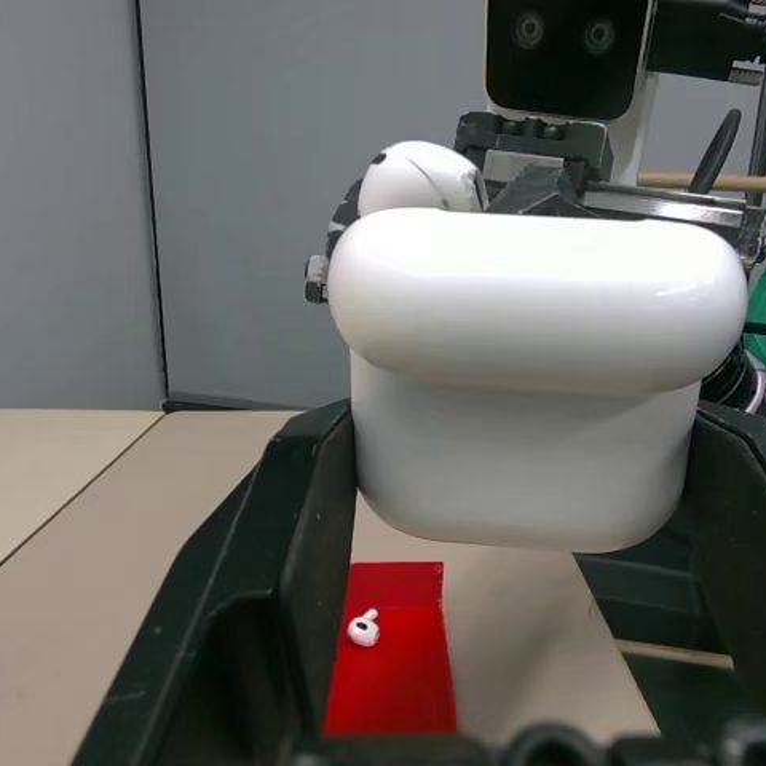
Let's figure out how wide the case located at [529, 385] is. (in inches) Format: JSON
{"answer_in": 1.9}
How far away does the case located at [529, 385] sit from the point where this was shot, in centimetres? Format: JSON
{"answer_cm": 7.8}
